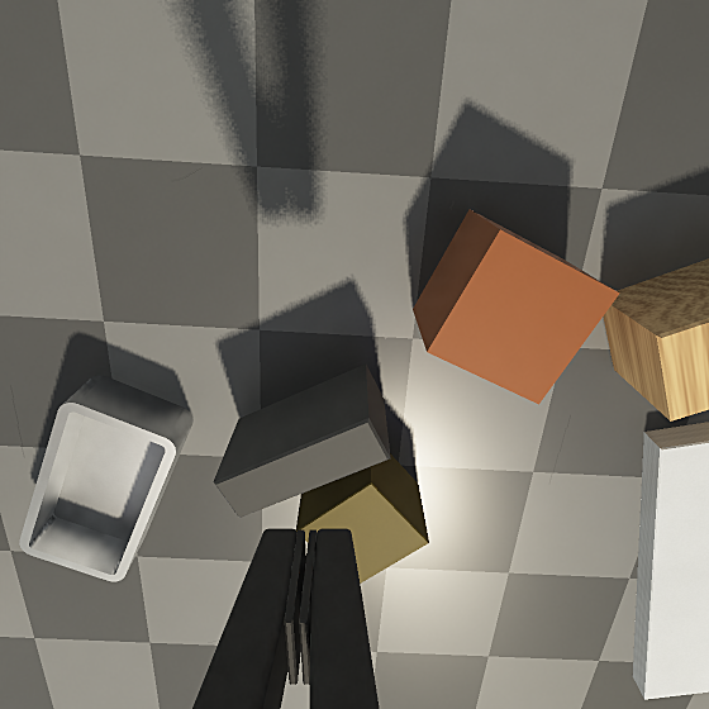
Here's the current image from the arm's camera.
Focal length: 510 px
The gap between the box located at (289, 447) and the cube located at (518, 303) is 1 inch.
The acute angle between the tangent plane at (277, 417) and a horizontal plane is 90°.
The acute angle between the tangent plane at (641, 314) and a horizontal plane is 90°.
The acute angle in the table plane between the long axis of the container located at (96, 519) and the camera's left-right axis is 64°.
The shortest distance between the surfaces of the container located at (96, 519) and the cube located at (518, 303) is 3 inches.
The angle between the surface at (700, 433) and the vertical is 0°.
